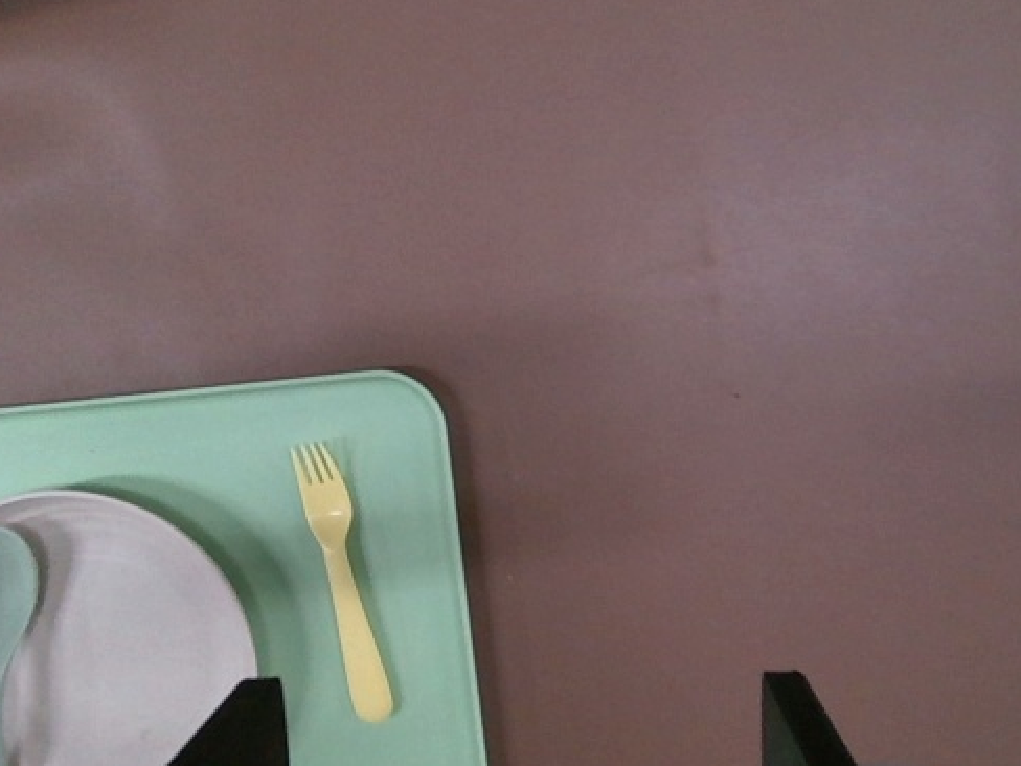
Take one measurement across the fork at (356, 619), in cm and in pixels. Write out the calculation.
Actual span: about 15.8 cm
Edge pixels: (313, 445), (381, 721)
Span in pixels = sqrt((381 - 313)^2 + (721 - 445)^2) = 284 px
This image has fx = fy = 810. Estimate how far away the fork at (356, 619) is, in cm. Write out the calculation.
Distance = focal length * actual span / span in pixels = 810 * 15.8 / 284 = 45.1 cm
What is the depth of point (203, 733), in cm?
12.5
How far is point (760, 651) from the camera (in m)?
0.442
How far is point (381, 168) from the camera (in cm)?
42.0
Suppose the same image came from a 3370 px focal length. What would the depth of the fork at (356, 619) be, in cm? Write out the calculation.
Distance = focal length * actual span / span in pixels = 3370 * 15.8 / 284 = 187.5 cm
